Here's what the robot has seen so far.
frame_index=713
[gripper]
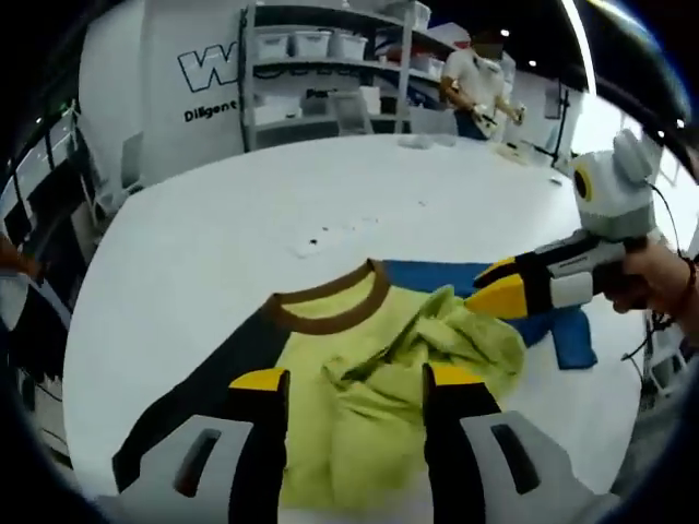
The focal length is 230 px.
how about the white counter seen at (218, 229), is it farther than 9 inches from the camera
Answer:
yes
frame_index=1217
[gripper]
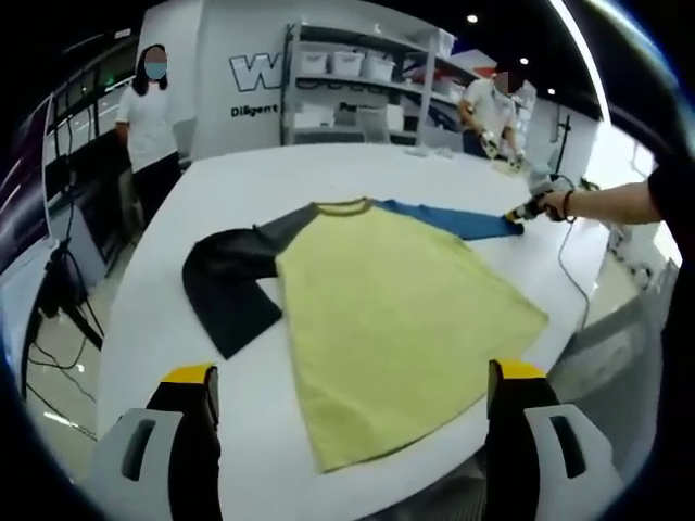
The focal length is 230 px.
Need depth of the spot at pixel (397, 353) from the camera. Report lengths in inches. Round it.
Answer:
The camera is 9 inches from the spot at pixel (397, 353).
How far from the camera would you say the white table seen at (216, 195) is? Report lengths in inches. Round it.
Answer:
20 inches, roughly.
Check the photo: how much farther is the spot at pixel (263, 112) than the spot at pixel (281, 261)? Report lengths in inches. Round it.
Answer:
Approximately 67 inches.
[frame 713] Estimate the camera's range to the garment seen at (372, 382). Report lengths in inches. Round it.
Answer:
Close to 6 inches.
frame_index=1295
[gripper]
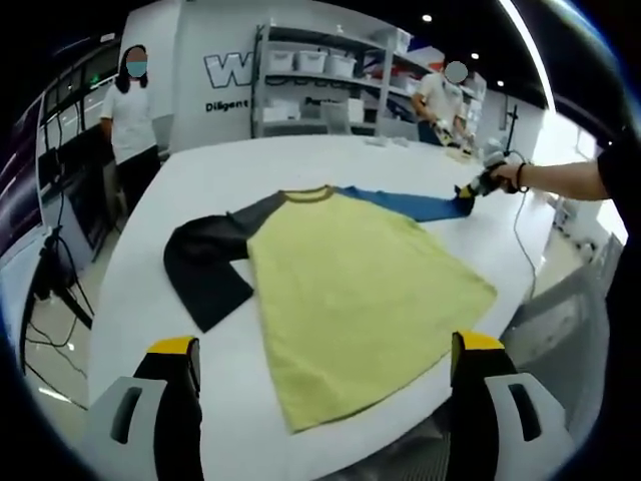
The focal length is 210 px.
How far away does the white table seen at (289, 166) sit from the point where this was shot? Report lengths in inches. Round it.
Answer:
It's 25 inches away.
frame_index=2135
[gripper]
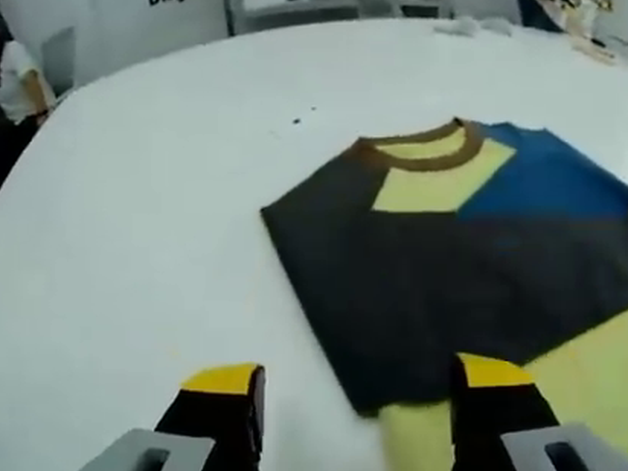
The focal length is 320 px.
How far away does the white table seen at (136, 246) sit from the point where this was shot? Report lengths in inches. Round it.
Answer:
9 inches or so.
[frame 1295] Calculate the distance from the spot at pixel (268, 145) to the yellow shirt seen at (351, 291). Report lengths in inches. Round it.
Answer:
~32 inches
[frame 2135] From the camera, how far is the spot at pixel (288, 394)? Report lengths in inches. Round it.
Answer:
Roughly 6 inches.
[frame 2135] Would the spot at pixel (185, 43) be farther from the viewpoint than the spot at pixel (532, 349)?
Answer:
yes
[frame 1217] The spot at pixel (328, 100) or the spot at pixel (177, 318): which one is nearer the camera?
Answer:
The spot at pixel (177, 318) is nearer.
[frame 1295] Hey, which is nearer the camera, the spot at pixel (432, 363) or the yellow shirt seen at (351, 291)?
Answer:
The spot at pixel (432, 363), I think.
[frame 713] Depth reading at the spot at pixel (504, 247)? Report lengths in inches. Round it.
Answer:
Roughly 13 inches.
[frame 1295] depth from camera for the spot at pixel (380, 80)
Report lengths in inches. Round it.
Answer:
Somewhere near 88 inches.
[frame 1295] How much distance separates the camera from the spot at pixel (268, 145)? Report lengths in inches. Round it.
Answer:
Roughly 34 inches from the viewpoint.
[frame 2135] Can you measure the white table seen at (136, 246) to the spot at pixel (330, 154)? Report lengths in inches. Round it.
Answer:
Close to 7 inches.
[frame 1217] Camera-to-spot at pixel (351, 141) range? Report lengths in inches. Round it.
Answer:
Somewhere near 99 inches.
